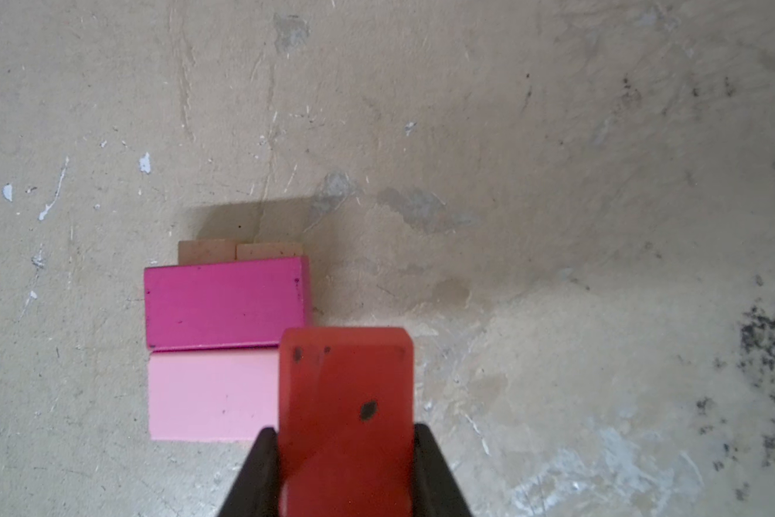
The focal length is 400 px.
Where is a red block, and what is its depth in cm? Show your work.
Position in the image: (343, 368)
Edges: (279, 454), (413, 454)
Size in pixels = 413 − 279 = 134 px
Real size ≈ 2.9 cm
Distance from the camera = focal length × real size ÷ size in pixels = 400 × 2.9 ÷ 134 = 8.7 cm
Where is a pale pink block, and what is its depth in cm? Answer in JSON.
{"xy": [214, 391], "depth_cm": 14.1}
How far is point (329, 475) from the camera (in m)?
0.08
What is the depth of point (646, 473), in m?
0.15
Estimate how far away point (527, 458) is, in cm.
15.5
